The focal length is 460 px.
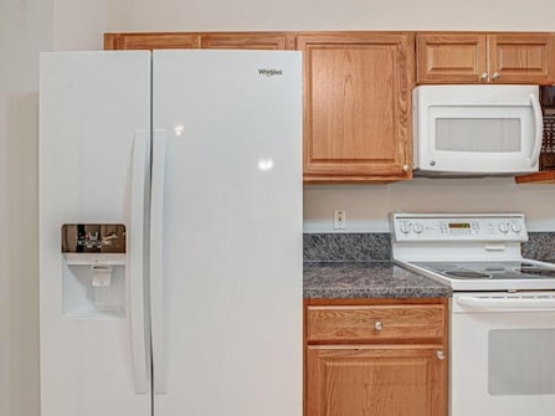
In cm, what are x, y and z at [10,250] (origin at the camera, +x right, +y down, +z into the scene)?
(-99, 16, 164)

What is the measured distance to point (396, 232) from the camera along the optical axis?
7.98ft

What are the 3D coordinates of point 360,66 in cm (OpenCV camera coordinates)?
(38, -66, 215)

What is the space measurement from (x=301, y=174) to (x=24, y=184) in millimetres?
1016

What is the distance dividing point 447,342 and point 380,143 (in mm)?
910

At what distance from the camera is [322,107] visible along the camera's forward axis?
214 cm

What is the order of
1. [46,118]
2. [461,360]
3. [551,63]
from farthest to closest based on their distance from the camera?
[551,63]
[461,360]
[46,118]

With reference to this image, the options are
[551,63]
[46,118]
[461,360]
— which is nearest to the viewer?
[46,118]

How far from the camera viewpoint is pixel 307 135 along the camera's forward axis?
7.05ft

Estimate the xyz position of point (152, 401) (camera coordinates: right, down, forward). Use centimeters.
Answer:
(-43, 66, 154)

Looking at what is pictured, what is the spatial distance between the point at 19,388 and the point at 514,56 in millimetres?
2552

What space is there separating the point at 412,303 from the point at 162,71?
4.15 feet

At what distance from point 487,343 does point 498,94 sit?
1102 mm

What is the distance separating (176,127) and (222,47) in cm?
78

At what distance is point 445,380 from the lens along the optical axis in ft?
5.89

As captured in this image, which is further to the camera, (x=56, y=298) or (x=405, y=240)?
(x=405, y=240)

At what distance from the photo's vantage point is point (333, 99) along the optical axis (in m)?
2.14

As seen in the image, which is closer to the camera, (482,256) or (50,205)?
(50,205)

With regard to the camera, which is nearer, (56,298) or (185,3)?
(56,298)

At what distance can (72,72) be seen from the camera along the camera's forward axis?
59.2 inches

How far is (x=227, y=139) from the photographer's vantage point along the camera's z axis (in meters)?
1.55

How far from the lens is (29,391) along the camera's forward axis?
1643 millimetres

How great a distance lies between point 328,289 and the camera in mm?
1776
